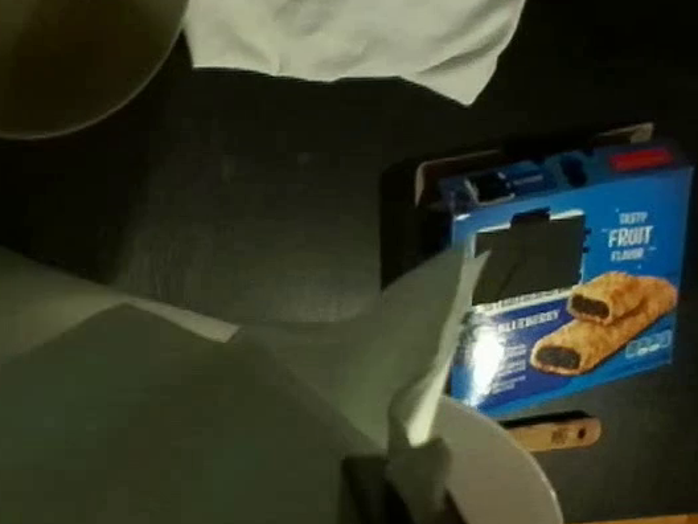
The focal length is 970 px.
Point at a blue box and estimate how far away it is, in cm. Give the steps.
Pixel: (574, 218)
Edge pixels: (565, 152), (576, 392)
Apparent size = sqrt((576 - 565)^2 + (392 - 152)^2) = 240 px
Actual size ≈ 16.8 cm
Depth = focal length * actual size / apparent size = 970 * 16.8 / 240 = 67.9 cm
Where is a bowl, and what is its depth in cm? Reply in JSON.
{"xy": [16, 56], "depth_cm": 45.2}
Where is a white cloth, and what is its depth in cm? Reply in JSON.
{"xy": [333, 0], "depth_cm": 53.3}
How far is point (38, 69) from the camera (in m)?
0.454
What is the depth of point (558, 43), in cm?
62.3
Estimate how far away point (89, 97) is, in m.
0.453
